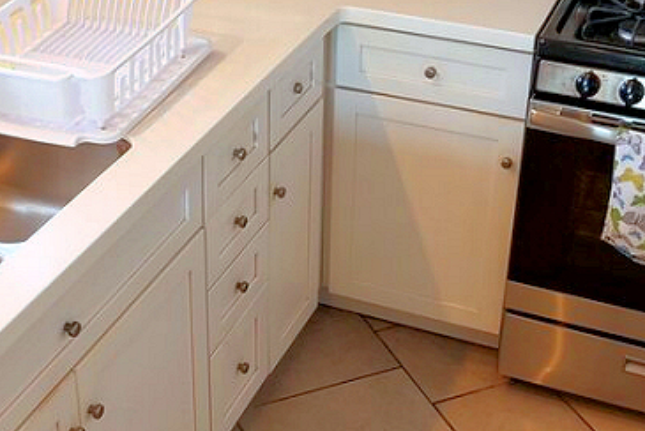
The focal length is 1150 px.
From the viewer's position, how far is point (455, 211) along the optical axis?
2606mm

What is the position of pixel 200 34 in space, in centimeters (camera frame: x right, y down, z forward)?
(-25, -36, 228)

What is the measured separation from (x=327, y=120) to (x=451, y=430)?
744mm

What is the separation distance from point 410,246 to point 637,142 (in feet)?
2.13

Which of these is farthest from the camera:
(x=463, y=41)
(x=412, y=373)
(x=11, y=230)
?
(x=412, y=373)

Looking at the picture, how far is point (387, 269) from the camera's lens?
2771 mm

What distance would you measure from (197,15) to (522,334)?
40.1 inches

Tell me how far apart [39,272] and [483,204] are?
1.25 meters

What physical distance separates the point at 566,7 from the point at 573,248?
506 millimetres

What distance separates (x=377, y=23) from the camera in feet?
7.90

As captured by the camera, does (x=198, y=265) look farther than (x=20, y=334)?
Yes

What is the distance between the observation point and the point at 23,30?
84.8 inches

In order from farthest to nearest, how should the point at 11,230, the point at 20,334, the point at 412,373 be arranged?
1. the point at 412,373
2. the point at 11,230
3. the point at 20,334

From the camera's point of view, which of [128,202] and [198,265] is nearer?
[128,202]

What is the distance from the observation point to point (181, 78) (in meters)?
2.06

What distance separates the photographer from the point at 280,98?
7.47 feet

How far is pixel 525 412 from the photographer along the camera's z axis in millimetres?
2693

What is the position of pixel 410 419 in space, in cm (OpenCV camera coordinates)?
(20, 46, 266)

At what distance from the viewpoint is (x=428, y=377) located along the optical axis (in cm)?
278

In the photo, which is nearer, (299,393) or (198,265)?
(198,265)

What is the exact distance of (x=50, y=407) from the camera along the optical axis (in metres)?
1.67

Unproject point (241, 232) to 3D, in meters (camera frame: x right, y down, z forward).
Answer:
(-0.16, 0.03, 2.26)

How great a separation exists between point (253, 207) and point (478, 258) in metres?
0.62
